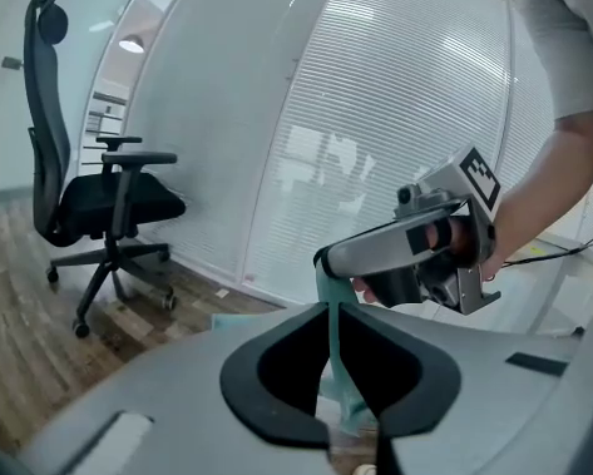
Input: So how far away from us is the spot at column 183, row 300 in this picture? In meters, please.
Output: 0.865 meters
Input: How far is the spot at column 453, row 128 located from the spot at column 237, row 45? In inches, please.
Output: 46.1 inches
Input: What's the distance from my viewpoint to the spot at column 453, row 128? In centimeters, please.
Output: 59.8 centimeters
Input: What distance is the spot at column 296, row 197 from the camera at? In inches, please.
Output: 33.6 inches
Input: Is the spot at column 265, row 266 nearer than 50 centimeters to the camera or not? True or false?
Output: False
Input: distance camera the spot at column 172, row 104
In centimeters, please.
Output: 85.4 centimeters
